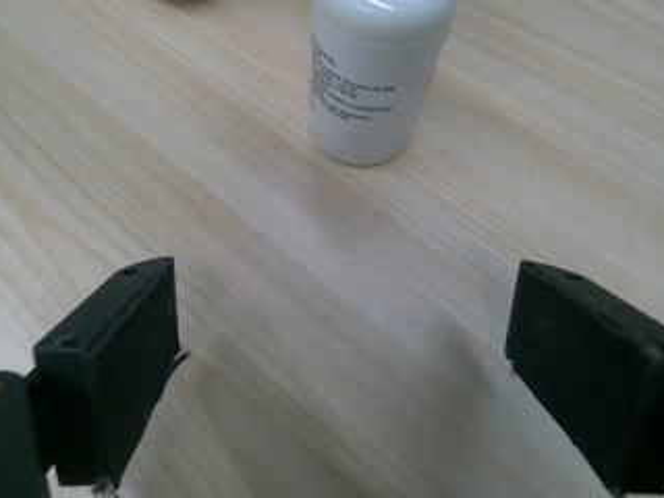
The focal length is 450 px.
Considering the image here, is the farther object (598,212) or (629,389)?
(598,212)

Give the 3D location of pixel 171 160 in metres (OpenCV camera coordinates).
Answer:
(-0.048, -0.026, 0.131)

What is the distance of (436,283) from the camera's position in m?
0.12

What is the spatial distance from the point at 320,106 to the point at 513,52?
0.268ft

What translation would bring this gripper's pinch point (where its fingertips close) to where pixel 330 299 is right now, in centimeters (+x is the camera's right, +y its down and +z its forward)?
(-0.1, 0.7, 0.6)

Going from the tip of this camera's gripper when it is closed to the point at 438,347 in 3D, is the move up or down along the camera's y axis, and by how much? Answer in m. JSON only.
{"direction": "down", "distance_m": 0.018}

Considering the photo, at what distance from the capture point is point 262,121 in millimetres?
139

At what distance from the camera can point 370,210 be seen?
0.13 meters

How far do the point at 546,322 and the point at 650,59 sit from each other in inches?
5.16

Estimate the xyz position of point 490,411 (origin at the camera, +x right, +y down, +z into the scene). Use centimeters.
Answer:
(3.8, 3.9, 11.1)

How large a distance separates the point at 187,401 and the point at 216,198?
56 millimetres

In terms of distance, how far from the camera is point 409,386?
112 mm

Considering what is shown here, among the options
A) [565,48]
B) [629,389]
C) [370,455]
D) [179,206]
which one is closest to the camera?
[629,389]

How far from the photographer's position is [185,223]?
0.12m

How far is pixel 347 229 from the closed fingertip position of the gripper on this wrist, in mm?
19

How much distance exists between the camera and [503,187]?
13.7 centimetres

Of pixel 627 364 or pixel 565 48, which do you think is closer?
pixel 627 364

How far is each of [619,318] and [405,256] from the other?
0.195 ft

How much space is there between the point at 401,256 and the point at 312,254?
24mm

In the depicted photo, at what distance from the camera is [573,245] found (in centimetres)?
13.1

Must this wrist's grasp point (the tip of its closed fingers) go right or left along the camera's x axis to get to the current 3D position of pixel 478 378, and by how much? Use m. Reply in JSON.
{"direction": "right", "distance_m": 0.036}

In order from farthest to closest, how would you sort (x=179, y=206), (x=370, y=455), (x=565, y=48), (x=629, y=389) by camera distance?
(x=565, y=48) → (x=179, y=206) → (x=370, y=455) → (x=629, y=389)

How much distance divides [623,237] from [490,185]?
0.04 metres

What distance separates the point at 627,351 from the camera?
68mm

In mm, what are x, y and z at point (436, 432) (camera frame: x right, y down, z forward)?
(24, 43, 108)

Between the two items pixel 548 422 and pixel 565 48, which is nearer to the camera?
pixel 548 422

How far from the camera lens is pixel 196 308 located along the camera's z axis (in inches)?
4.51
